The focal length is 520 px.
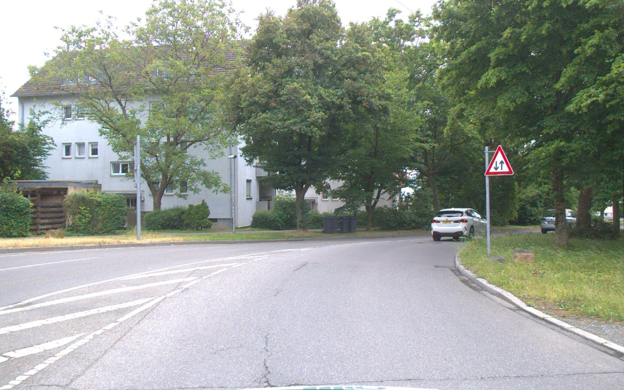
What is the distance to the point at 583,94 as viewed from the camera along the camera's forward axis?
11.6 metres

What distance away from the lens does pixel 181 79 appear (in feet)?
96.6

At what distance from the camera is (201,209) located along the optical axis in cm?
3280

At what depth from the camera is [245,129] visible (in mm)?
29334

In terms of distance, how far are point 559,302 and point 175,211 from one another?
2823cm

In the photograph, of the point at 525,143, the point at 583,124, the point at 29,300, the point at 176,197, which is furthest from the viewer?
the point at 176,197

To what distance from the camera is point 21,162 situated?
30054 mm

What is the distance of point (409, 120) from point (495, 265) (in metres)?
21.2

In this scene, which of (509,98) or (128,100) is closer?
(509,98)

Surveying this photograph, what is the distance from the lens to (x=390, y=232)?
3185 centimetres

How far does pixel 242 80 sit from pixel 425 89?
51.3ft

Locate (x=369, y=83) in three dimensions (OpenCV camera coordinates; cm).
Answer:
(251, -496, 2511)

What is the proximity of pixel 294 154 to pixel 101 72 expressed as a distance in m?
17.6

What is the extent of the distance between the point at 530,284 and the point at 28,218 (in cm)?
2183

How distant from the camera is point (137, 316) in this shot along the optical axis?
6514mm

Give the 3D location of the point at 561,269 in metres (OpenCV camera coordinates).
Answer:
(4.90, 1.49, 10.55)

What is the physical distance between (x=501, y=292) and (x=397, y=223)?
2376 cm

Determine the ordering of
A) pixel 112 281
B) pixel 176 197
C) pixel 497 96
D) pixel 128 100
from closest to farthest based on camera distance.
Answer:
pixel 112 281, pixel 497 96, pixel 128 100, pixel 176 197

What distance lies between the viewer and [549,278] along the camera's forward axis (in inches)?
354

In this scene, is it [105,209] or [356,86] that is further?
[105,209]

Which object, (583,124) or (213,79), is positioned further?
(213,79)

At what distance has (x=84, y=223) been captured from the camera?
83.8 feet

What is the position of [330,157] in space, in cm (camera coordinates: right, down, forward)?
(73, -182, 2884)
